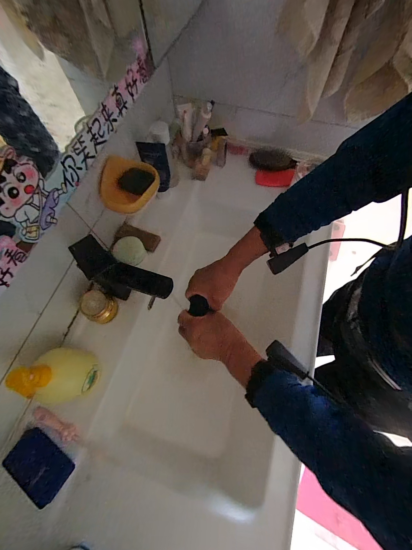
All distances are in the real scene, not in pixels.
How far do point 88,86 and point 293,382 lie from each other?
97.9cm

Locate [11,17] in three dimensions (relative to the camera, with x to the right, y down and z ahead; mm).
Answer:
(-450, -596, 528)

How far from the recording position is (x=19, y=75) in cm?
66.6

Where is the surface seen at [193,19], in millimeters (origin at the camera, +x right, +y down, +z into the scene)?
(-21, -430, 384)

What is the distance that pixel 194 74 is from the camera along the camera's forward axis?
0.515 meters

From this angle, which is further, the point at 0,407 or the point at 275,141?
the point at 275,141

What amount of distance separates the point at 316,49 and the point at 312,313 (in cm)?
49.8

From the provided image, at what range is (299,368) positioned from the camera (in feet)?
1.167

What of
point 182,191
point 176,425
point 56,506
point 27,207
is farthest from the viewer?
point 182,191

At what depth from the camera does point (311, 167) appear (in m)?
0.543

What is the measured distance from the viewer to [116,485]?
379 mm

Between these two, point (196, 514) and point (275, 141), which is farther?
point (275, 141)

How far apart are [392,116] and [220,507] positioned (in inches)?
23.89

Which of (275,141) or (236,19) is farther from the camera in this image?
(275,141)

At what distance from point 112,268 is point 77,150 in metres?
0.190

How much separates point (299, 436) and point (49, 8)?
0.933 meters

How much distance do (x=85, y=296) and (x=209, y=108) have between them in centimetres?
47.6

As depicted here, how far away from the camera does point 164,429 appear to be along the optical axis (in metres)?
0.494

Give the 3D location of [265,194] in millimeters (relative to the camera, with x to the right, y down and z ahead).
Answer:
(159, -215, 609)

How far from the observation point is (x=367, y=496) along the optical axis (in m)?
0.226

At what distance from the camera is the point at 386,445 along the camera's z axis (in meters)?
0.249

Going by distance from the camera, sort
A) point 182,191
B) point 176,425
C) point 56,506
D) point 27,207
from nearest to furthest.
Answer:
point 27,207, point 56,506, point 176,425, point 182,191

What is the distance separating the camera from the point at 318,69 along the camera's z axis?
0.427 metres
